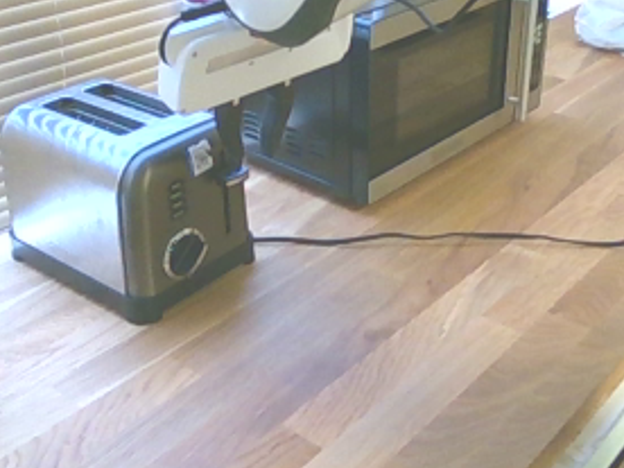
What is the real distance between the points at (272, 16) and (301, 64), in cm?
23.3
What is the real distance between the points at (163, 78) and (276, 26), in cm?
18.9
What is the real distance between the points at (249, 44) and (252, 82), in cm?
4.1
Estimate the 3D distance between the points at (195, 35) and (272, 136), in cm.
18.0
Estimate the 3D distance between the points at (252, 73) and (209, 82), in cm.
4.7
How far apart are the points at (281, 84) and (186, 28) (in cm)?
13.6
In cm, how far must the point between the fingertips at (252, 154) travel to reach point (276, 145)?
2.7
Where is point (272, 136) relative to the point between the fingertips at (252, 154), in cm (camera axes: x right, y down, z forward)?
2.1, -1.8, -0.2
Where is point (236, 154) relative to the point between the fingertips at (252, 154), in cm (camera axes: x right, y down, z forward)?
-1.2, 0.1, -3.3
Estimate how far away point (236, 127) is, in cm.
86.7
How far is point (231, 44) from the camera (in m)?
0.789
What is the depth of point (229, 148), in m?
0.882
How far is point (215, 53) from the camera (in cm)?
78.3
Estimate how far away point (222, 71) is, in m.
0.801
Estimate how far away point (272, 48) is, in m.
0.829
